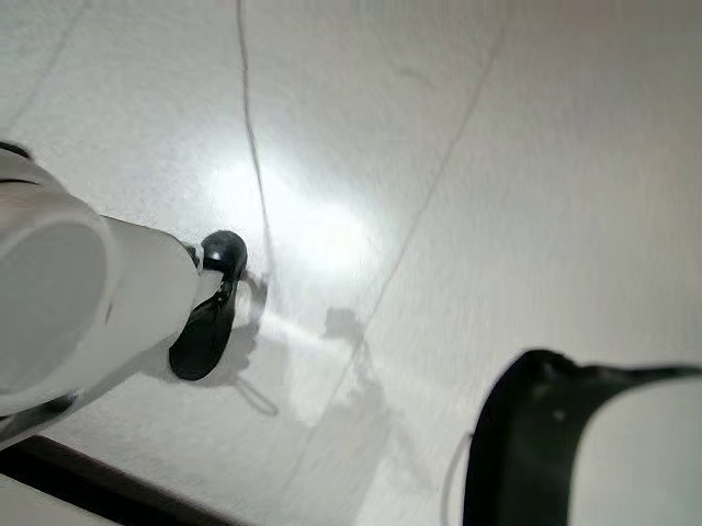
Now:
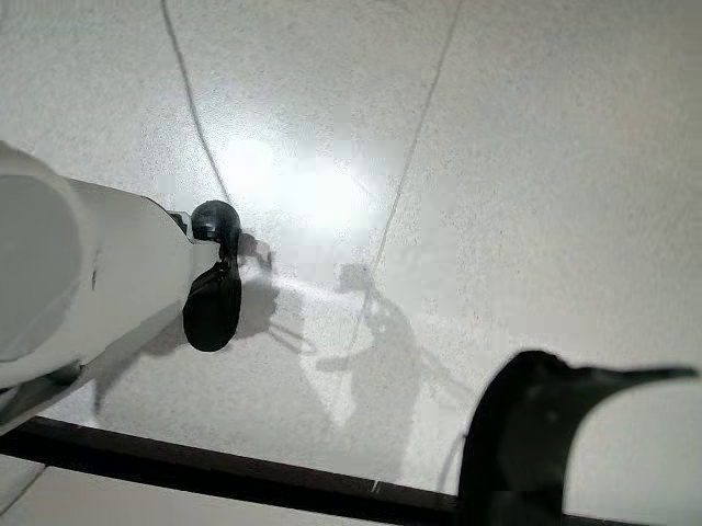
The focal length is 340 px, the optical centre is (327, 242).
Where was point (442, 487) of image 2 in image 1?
hidden
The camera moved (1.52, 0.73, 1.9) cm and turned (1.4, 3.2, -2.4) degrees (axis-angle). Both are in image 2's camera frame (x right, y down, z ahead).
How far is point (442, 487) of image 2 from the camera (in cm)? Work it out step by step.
Same point in image 1: hidden, so can't triangulate
Estimated depth ≈ 22.9 cm
